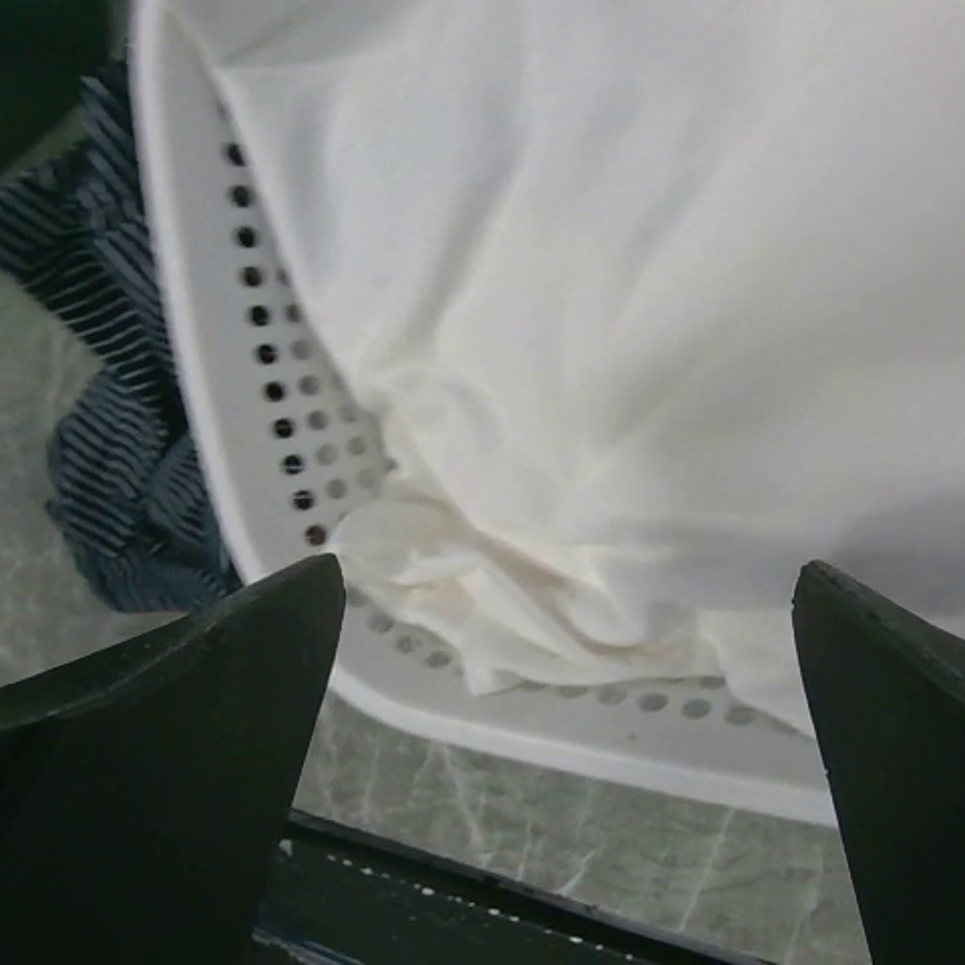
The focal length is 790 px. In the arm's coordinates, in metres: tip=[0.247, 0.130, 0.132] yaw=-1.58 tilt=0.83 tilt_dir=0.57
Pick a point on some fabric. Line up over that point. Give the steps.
Fabric: pixel (63, 230)
Where the gripper would land: (663, 524)
Error right in the picture: about -0.281 m
Error up in the picture: about 0.081 m
Picture right, in the arm's axes = (cos(yaw), sin(yaw)) = (cos(-1.58), sin(-1.58)) = (-0.009, -1.000)
Picture up, in the arm's axes = (-sin(yaw), cos(yaw)) = (1.000, -0.009)
Move = error right * picture right + error up * picture up = -0.281 * (-0.009, -1.000) + 0.081 * (1.000, -0.009) = (0.084, 0.280) m
Target = tip + move = (0.247, 0.130) + (0.084, 0.280) = (0.331, 0.410) m
Distance to move = sqrt(0.084^2 + 0.280^2) = 0.292 m
Lined up already (within 0.02 m)? 0.292 >= 0.02, so no
